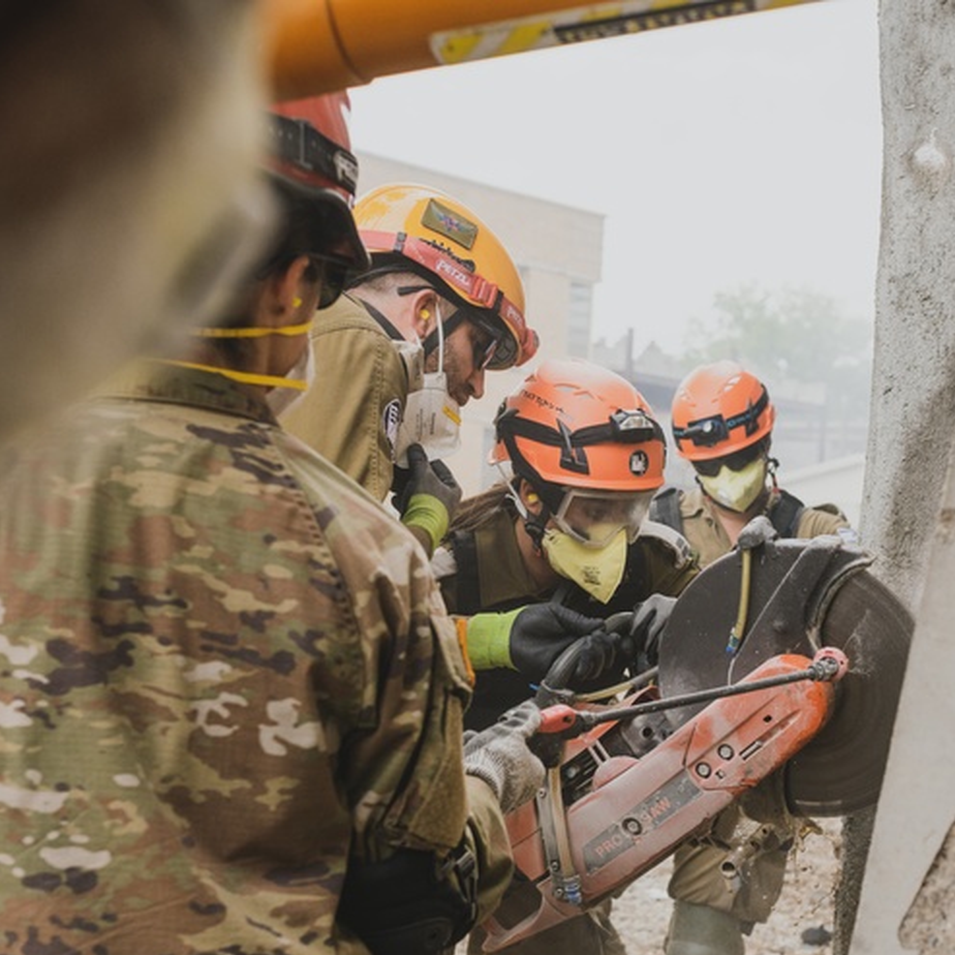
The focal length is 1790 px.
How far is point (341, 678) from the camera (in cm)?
151.9
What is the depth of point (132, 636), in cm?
145.8
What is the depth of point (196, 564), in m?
1.466
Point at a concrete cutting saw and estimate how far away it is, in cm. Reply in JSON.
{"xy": [717, 723], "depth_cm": 239.1}
